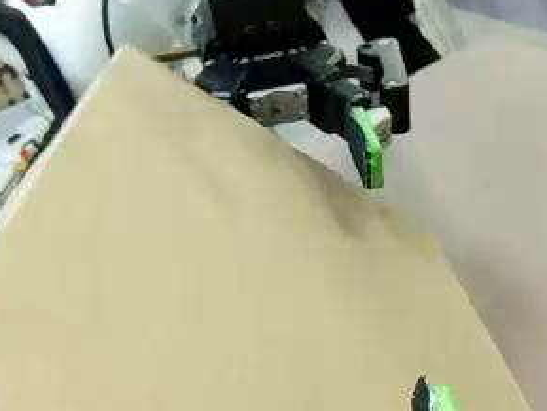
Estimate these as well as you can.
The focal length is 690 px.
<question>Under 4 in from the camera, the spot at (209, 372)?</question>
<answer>Nope.</answer>
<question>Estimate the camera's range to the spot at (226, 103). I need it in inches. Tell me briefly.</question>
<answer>From the viewpoint of this photo, the spot at (226, 103) is 12.7 in away.</answer>
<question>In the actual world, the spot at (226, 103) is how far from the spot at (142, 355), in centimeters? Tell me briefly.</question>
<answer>A string stretched from the spot at (226, 103) to the spot at (142, 355) would measure 21.3 cm.</answer>
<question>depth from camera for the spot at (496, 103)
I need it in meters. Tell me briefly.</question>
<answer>The camera sees the spot at (496, 103) at a depth of 0.644 m.</answer>
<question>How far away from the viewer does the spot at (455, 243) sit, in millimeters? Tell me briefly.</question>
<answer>The spot at (455, 243) has a depth from the camera of 493 mm.</answer>
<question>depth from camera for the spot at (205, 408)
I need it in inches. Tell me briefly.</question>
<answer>The range from the camera to the spot at (205, 408) is 4.9 in.</answer>
